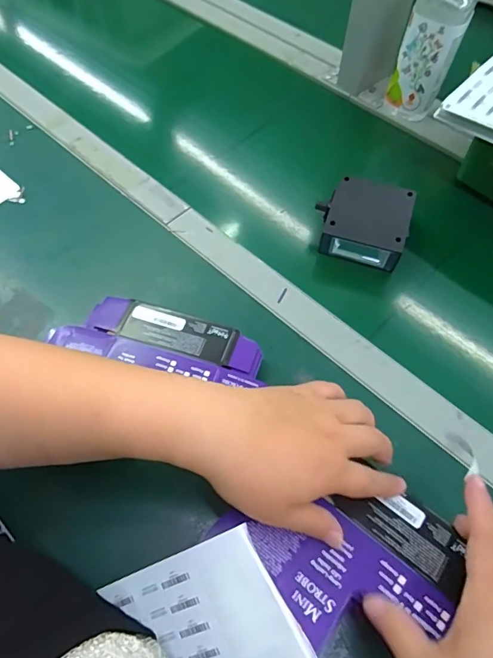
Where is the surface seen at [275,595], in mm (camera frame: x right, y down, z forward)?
(18, 163, 278)

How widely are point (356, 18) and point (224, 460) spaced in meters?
0.58

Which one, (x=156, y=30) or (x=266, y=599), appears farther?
(x=156, y=30)

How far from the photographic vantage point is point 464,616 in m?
0.25

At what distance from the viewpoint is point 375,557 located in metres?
0.31

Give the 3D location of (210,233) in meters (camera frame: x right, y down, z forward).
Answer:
(-0.041, -0.108, 0.516)

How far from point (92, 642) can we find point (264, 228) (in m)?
1.60

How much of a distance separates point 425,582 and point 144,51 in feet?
4.13

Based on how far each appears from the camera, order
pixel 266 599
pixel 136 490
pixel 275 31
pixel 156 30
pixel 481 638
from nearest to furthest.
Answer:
1. pixel 481 638
2. pixel 266 599
3. pixel 136 490
4. pixel 275 31
5. pixel 156 30

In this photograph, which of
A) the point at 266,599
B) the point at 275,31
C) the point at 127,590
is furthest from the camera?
the point at 275,31

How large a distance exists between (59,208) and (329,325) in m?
0.34

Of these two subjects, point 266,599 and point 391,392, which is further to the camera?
point 391,392

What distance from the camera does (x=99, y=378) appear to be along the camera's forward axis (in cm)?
28.6

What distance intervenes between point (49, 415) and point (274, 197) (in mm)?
1503

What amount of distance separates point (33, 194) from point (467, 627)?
1.909 ft

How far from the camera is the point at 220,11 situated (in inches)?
29.91

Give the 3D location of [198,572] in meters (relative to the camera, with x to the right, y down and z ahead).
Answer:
(-0.031, 0.159, 0.297)

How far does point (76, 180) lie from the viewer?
557 millimetres

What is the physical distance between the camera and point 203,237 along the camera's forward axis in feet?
1.69

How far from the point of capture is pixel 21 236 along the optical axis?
51.5 centimetres

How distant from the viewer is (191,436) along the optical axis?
0.890ft

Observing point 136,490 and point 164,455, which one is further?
point 136,490

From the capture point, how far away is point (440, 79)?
560 mm
